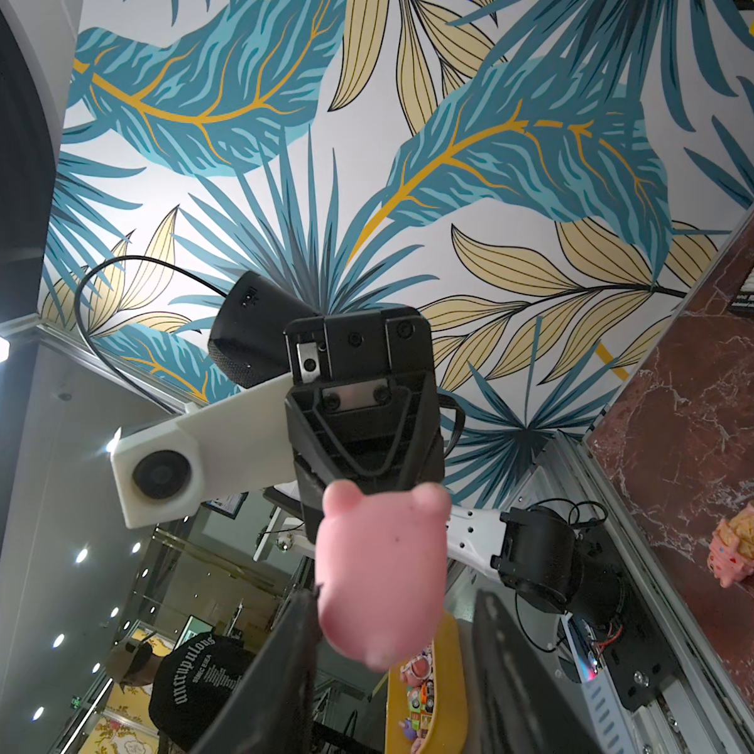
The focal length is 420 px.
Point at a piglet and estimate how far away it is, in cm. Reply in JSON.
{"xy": [383, 540], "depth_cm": 10.0}
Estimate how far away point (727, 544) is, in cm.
36.4
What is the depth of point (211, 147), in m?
0.651
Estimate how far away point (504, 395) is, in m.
0.755
